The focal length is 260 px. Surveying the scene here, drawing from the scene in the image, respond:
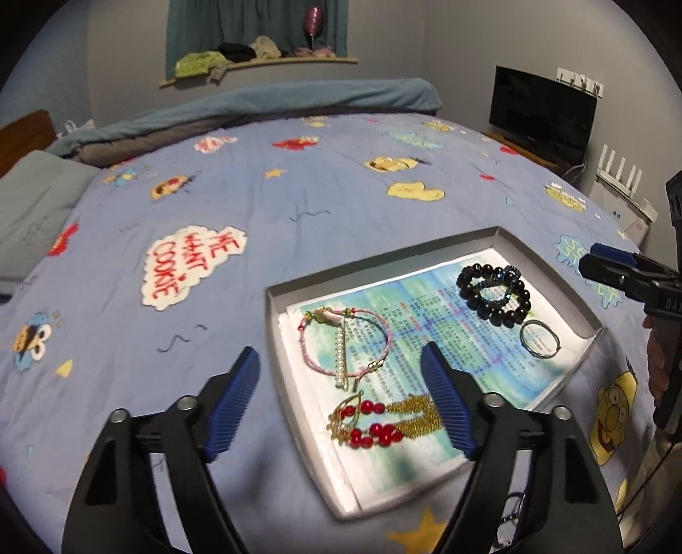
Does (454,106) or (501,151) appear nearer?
(501,151)

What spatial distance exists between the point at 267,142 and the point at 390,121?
0.492 m

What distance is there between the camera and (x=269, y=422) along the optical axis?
0.171 meters

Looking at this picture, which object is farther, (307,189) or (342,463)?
(307,189)

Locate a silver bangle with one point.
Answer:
(523, 337)

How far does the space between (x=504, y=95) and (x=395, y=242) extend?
1.657 m

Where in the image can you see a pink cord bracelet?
[386,337]

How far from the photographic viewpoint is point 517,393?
0.170 meters

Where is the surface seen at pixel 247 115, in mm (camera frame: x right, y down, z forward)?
(-369, -656, 837)

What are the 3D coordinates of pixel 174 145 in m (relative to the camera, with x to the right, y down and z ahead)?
(-0.594, -0.487, 0.707)

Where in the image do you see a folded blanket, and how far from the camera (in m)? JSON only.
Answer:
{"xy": [264, 102], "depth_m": 0.840}

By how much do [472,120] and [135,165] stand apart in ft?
6.949

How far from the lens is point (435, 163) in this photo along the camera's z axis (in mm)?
528

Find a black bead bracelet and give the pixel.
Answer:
[497, 316]

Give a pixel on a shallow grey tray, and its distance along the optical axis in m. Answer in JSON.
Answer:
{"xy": [384, 260], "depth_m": 0.257}

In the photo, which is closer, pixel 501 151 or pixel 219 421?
pixel 219 421

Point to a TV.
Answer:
(541, 115)

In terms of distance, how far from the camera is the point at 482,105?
1408mm

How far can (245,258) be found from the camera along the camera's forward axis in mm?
300

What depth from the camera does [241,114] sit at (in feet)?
2.710

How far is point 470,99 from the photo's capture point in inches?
58.63

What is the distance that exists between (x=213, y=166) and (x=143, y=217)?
22.7 cm

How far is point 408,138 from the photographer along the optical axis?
0.675 metres
